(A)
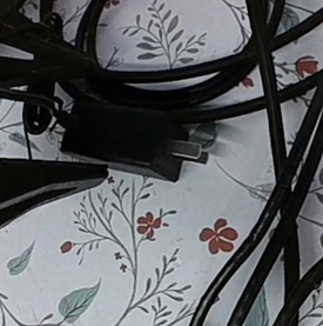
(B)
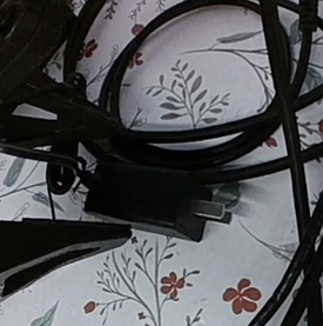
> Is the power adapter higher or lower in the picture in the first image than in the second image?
higher
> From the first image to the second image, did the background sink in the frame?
yes
